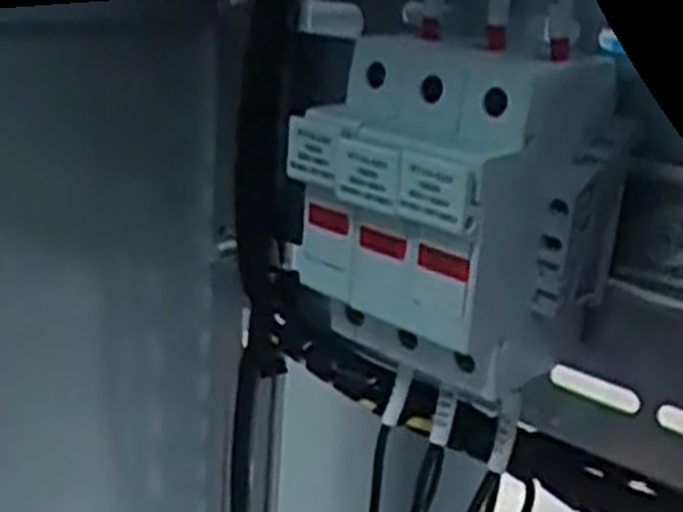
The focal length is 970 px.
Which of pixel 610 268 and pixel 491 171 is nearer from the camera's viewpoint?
pixel 491 171

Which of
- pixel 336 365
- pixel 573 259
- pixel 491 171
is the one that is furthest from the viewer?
pixel 336 365

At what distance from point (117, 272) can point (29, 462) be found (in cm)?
8.5

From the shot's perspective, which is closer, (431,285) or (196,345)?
(431,285)

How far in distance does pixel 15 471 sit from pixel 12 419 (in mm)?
26

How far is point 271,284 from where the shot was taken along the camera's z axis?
1.107 feet

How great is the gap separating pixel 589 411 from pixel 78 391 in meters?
0.211

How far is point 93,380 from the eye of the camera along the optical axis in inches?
15.31

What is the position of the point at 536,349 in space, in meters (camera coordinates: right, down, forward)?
(0.048, 0.023, 0.241)

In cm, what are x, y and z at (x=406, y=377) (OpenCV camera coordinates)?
(1.9, 3.5, 27.9)

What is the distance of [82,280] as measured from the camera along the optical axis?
0.380 m

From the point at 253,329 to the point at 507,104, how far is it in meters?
0.156

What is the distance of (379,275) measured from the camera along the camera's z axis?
0.765ft

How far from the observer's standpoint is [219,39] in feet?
1.044

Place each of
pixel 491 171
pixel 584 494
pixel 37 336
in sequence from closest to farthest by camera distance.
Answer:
pixel 491 171
pixel 584 494
pixel 37 336

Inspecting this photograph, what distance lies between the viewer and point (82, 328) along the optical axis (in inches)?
14.94

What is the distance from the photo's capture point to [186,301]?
15.42 inches

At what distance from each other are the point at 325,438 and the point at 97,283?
140mm

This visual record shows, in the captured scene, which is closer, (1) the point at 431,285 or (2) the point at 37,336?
(1) the point at 431,285

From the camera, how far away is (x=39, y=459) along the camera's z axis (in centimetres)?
39.1

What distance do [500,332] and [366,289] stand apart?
0.034 metres

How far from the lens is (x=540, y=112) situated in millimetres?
216

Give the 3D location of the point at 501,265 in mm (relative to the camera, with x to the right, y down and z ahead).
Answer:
(36, 2, 220)
